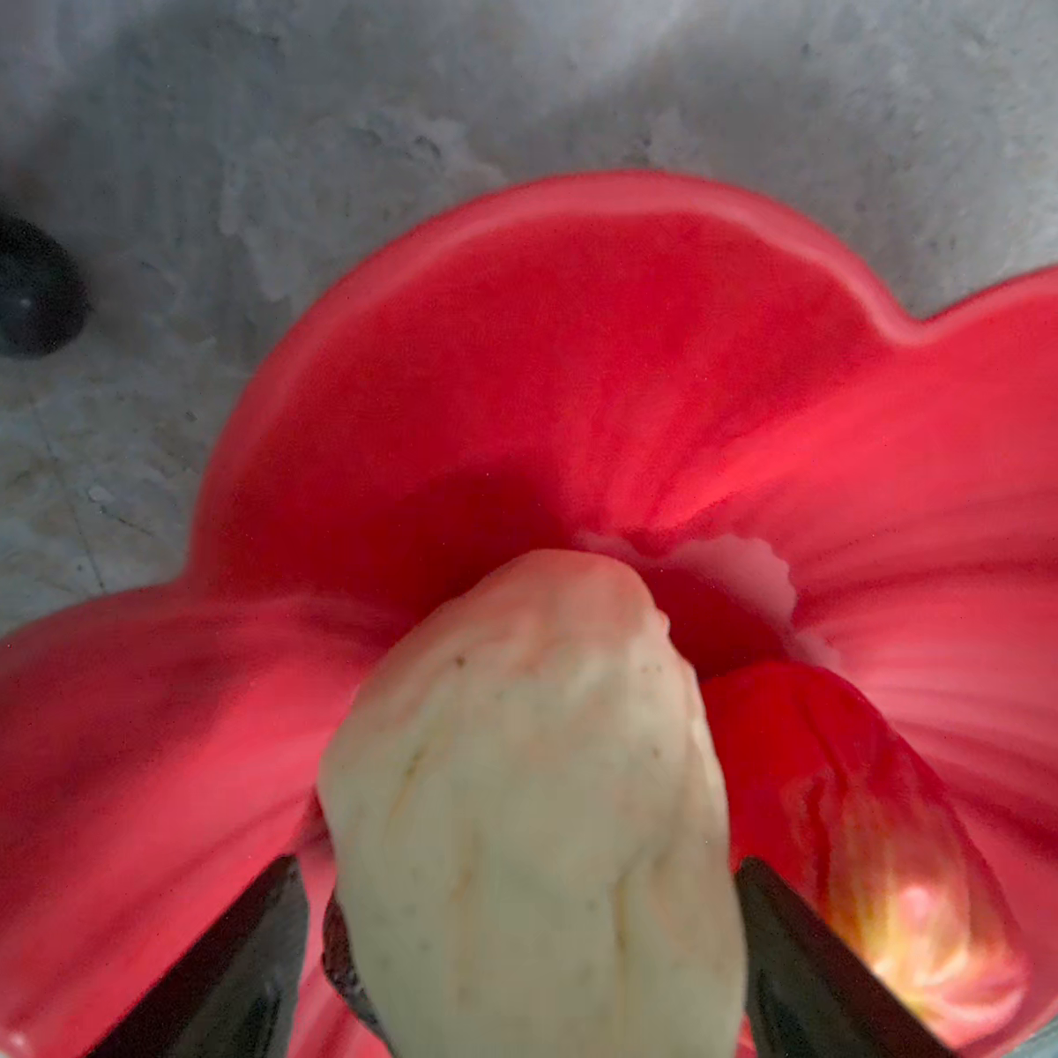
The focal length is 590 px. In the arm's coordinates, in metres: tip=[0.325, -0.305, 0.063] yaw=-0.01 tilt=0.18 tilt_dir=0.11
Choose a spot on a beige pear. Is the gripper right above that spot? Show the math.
Beige pear: pixel (533, 779)
Spot straight below the gripper: (479, 665)
Gap right in the picture ≈ 0.000 m
Gap up in the picture ≈ 0.028 m, after correcting for the viewing angle (in raw pixels, the point is below the landing spot)
Picture right, in the arm's axes = (cos(yaw), sin(yaw)) = (cos(-0.01), sin(-0.01)) = (1.000, -0.010)
Picture up, in the arm's axes = (-sin(yaw), cos(yaw)) = (0.010, 1.000)
Move = gap right · picture right + gap up · picture up = 0.000 · (1.000, -0.010) + 0.028 · (0.010, 1.000) = (0.000, 0.028) m
Target = tip + move = (0.325, -0.305) + (0.000, 0.028) = (0.325, -0.277) m
Length of the move = √(0.000² + 0.028²) = 0.028 m
Lined up (within 0.02 m)? 0.028 ≥ 0.02, so no
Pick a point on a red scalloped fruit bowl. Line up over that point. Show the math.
Red scalloped fruit bowl: pixel (598, 367)
Spot straight below the gripper: (479, 665)
Gap right in the picture ≈ 0.014 m
Gap up in the picture ≈ 0.071 m
Picture right, in the arm's axes = (cos(yaw), sin(yaw)) = (cos(-0.01), sin(-0.01)) = (1.000, -0.010)
Picture up, in the arm's axes = (-sin(yaw), cos(yaw)) = (0.010, 1.000)
Move = gap right · picture right + gap up · picture up = 0.014 · (1.000, -0.010) + 0.071 · (0.010, 1.000) = (0.015, 0.071) m
Target = tip + move = (0.325, -0.305) + (0.015, 0.071) = (0.340, -0.234) m
Length of the move = √(0.015² + 0.071²) = 0.073 m
Lined up before the move (within 0.02 m)? 0.073 ≥ 0.02, so no
